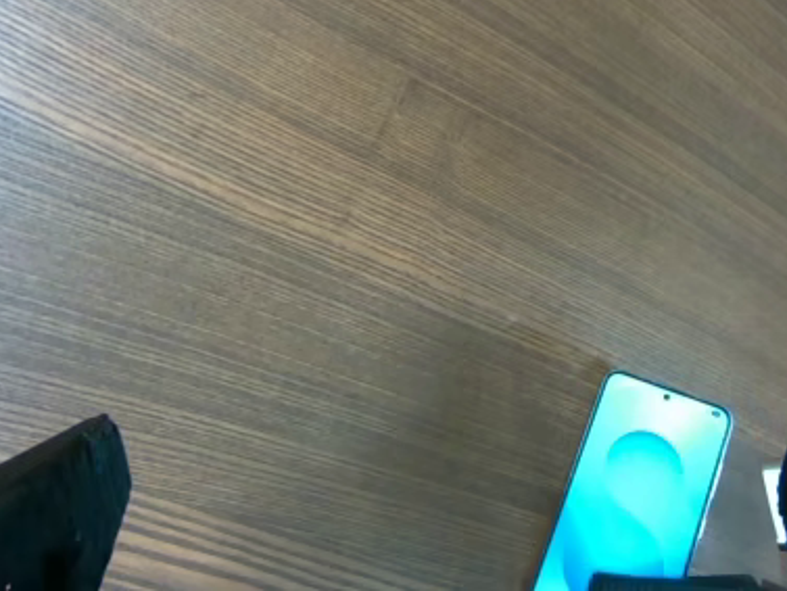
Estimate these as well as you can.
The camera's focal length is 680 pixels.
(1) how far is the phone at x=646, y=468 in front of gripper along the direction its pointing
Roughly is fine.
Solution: Along the tool axis, the phone at x=646, y=468 sits beyond the tool tip by 0.19 m.
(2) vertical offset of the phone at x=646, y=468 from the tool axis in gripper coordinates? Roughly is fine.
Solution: For the arm to point straight at the phone at x=646, y=468, its up/down shift in gripper coordinates is 0.20 m down.
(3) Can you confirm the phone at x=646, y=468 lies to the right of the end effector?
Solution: Yes.
